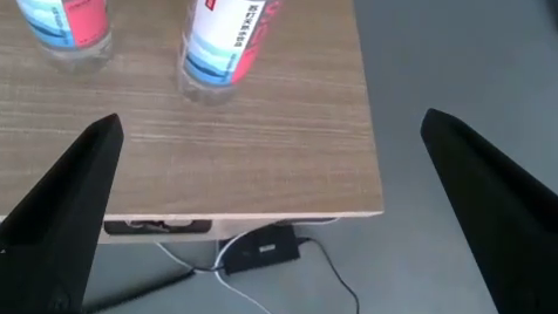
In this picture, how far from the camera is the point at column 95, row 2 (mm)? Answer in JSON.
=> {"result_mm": 230}
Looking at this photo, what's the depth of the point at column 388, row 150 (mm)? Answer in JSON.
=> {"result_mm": 1275}
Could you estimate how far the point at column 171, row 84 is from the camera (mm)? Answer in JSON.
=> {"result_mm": 327}
